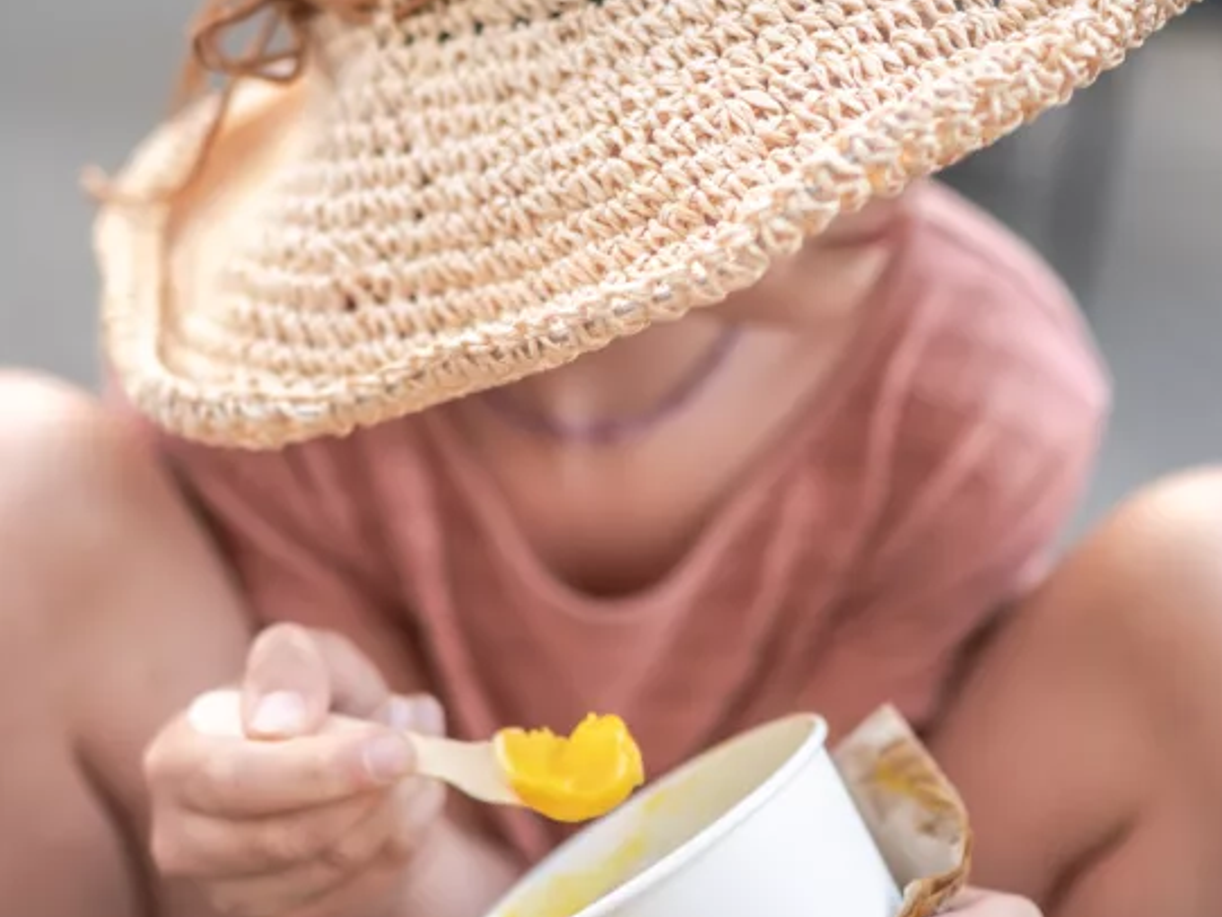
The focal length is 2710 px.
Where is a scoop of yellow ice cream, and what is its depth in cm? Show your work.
Pixel: (570, 769)
Opposite edges: (504, 769), (640, 769)
Size in pixels = 640 − 504 = 136 px
Actual size ≈ 2.9 cm
Depth = focal length × actual size / size in pixels = 2710 × 2.9 / 136 = 57.8 cm
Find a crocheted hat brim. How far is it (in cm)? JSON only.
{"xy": [660, 111], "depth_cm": 60.5}
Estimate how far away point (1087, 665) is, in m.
0.688
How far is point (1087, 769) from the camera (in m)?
0.683
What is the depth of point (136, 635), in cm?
69.9
